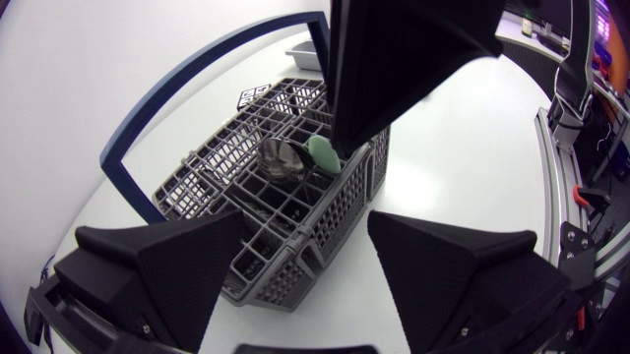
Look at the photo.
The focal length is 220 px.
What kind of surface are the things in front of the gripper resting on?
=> A smooth white tabletop
How far does the camera sit from point 298,149? Use a full sentence.
=> The distance between the camera and point 298,149 comes out to 145 millimeters.
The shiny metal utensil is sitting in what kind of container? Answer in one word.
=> Basket
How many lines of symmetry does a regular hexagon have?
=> A regular hexagon has six lines of symmetry.
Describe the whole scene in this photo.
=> A grey plastic basket with a grid top and a blue handle stands on a white table, holding a shiny metal utensil and a pale green one. Black gripper parts frame the view, and a small grey tray sits farther back. Metal rails and assorted equipment can be seen at the right edge.
